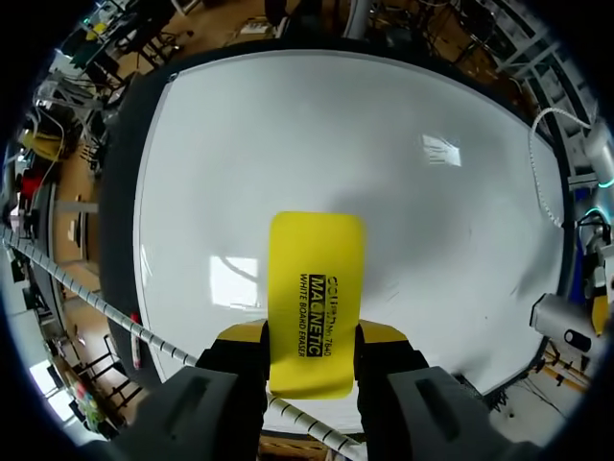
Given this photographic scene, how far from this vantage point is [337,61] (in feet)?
0.641

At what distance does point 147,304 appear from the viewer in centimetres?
20.8

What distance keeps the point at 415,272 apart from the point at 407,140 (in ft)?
0.490

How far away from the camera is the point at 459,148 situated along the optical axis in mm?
194

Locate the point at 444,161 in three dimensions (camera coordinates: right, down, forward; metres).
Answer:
(0.161, -0.089, 0.195)

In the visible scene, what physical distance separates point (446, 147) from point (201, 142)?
30.2 cm

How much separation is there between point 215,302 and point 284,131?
8.16 inches

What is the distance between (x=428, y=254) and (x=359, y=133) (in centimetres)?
15.5

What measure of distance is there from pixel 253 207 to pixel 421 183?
0.184 metres

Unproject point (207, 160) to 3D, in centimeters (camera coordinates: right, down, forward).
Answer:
(-12.1, -8.6, 20.2)

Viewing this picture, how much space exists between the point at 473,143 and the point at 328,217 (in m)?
0.267

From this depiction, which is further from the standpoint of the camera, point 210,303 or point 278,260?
point 210,303

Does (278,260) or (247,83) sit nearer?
(278,260)

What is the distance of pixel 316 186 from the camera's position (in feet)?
0.656

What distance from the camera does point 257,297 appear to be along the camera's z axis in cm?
20.4

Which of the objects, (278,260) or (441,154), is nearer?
(278,260)

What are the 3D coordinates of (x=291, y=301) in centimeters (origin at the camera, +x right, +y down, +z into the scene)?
(-1.0, 3.0, 8.9)

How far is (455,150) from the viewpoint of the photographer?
0.194 meters

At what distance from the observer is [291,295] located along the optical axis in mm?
89

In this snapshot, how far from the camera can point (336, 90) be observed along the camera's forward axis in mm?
197

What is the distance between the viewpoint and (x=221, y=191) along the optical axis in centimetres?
20.2
